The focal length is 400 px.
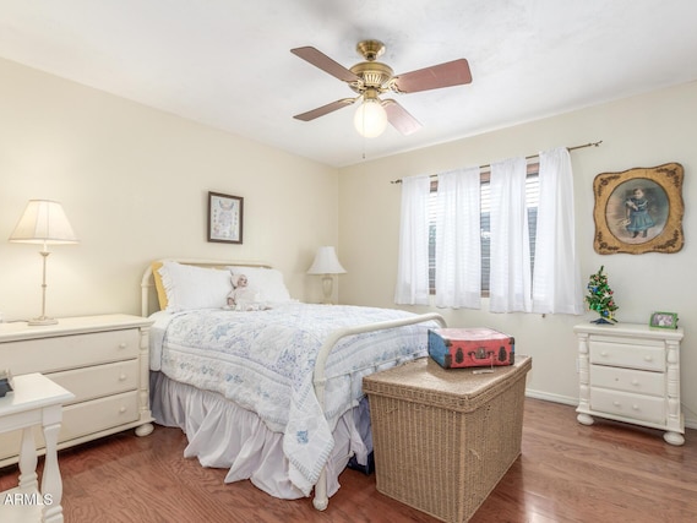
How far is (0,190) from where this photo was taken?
8.64ft

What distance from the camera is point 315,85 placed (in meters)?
2.92

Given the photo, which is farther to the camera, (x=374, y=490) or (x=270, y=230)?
(x=270, y=230)

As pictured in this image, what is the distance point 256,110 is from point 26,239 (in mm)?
1908

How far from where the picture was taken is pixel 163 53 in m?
2.55

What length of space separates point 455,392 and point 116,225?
2.83 meters

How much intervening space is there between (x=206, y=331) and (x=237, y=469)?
0.84 meters

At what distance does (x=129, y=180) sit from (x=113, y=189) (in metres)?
0.15

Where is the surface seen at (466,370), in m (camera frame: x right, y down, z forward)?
(0.61, 0.57, 2.06)

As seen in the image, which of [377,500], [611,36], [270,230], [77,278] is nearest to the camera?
[377,500]

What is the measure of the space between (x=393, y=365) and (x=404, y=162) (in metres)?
2.77

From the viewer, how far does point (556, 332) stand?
3.38 meters

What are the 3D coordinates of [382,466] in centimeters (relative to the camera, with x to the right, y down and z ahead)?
(17, 100, 195)

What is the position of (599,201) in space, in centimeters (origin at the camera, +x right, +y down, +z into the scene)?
(202, -48, 316)

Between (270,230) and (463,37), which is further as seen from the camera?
(270,230)

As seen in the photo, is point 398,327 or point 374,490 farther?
point 398,327

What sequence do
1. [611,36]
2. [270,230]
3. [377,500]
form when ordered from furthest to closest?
[270,230] > [611,36] > [377,500]

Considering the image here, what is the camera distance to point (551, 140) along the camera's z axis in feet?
11.3

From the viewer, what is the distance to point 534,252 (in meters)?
3.46

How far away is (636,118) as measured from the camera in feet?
9.95

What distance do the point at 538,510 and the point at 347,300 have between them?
3316 mm

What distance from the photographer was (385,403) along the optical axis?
6.26 feet

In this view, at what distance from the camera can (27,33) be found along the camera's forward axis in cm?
238
